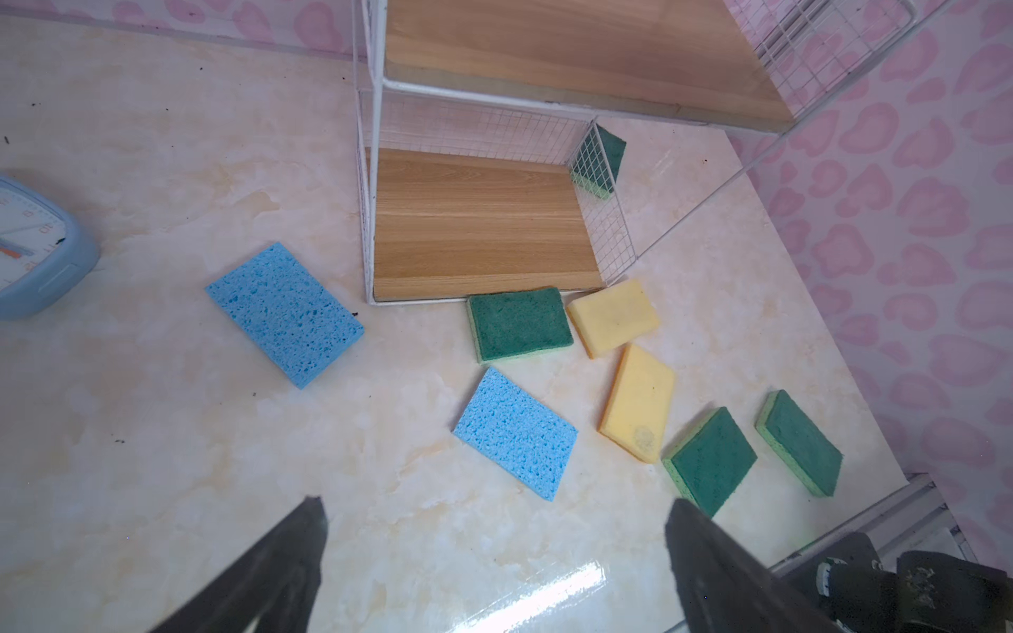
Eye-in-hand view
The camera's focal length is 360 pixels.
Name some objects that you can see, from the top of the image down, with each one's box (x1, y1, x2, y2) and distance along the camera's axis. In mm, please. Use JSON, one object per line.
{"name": "green sponge", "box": [571, 123, 626, 200], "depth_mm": 536}
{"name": "blue sponge", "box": [205, 243, 364, 389], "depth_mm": 332}
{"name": "yellow sponge", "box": [567, 280, 660, 358], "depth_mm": 442}
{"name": "green sponge", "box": [467, 287, 574, 362], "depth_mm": 396}
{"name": "yellow sponge", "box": [599, 344, 676, 463], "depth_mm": 407}
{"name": "blue sponge", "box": [453, 368, 577, 501], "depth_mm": 363}
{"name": "green sponge", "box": [756, 390, 843, 497], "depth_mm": 473}
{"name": "green sponge", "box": [662, 407, 757, 517], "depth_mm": 412}

